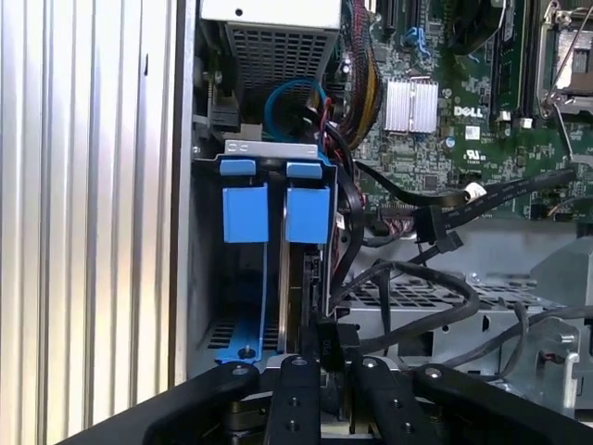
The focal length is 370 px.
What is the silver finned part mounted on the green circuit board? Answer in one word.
Heatsink
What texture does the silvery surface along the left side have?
Vertical ridges
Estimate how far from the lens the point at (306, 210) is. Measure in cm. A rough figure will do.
Approx. 18 cm.
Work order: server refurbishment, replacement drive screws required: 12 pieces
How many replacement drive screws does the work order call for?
12 pieces
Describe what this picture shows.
A black gripper reaches over the inside of an open computer with a green circuit board, black cables and blue plastic parts, next to a ridged metallic surface.
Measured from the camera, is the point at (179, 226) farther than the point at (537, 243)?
No.
